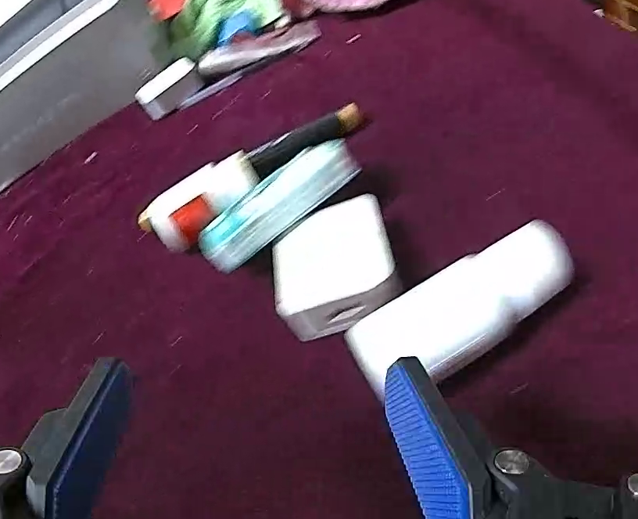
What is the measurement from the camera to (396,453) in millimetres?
163

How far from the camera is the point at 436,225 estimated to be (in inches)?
8.49

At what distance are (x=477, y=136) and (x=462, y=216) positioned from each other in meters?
0.054

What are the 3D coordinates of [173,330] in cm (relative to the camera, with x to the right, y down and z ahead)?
(-7.4, 3.7, 23.8)

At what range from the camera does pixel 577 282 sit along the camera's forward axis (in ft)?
0.566

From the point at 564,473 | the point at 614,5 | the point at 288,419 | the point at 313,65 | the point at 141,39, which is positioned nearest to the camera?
the point at 564,473

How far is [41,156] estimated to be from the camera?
438mm

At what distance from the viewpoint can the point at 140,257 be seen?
0.285 m

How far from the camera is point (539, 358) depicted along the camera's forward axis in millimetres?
163

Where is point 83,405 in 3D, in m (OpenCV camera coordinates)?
(-0.047, 0.030, 0.086)

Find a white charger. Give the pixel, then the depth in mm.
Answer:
[335, 264], 195 mm

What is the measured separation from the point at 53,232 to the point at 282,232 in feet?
0.794

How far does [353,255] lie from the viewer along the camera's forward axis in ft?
0.638

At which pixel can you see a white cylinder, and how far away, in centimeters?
(468,311), 15.5 centimeters

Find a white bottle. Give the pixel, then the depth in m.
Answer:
(202,205), 0.246 m

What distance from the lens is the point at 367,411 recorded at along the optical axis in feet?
0.580

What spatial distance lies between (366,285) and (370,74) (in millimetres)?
183

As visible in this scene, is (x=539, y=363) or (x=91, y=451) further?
(x=539, y=363)

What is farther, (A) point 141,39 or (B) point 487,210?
(A) point 141,39

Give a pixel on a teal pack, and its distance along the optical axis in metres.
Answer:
(281, 209), 0.205 metres

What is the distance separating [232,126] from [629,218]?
265mm
